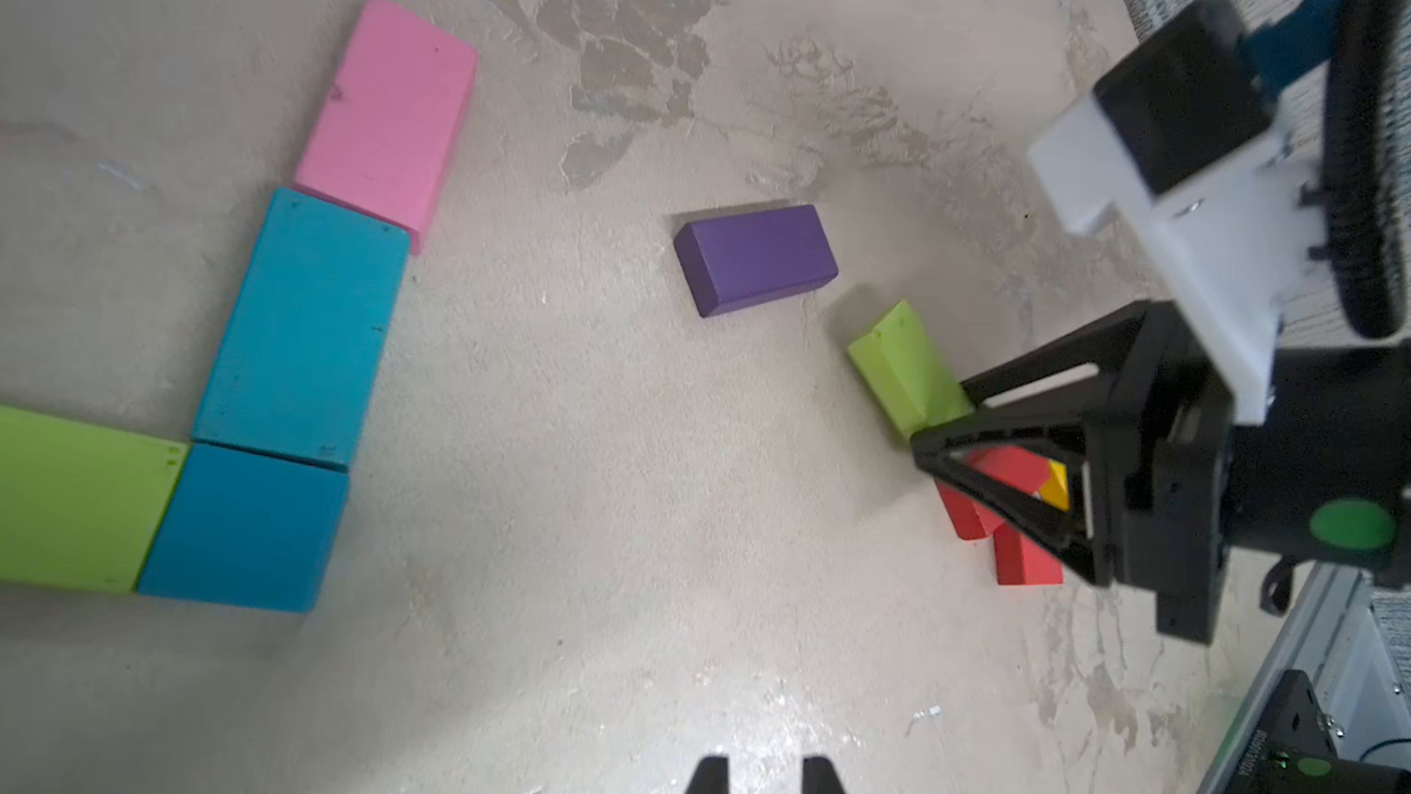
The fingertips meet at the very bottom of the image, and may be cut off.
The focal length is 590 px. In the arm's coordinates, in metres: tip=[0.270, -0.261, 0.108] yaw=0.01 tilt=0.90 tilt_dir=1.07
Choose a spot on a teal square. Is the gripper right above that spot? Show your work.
Teal square: at (244, 528)
Spot straight below the gripper: (615, 724)
Error right in the image ≈ -0.088 m
Error up in the image ≈ 0.044 m
Image right, in the arm's axes = (cos(yaw), sin(yaw)) = (cos(0.01), sin(0.01)) = (1.000, 0.010)
Image up, in the arm's axes = (-sin(yaw), cos(yaw)) = (-0.010, 1.000)
Move = error right × image right + error up × image up = -0.088 × (1.000, 0.010) + 0.044 × (-0.010, 1.000) = (-0.088, 0.043) m
Goal = tip + move = (0.270, -0.261) + (-0.088, 0.043) = (0.182, -0.218) m
Distance to move = √((-0.088)² + 0.043²) = 0.098 m
Lined up (within 0.02 m)? 0.098 ≥ 0.02, so no
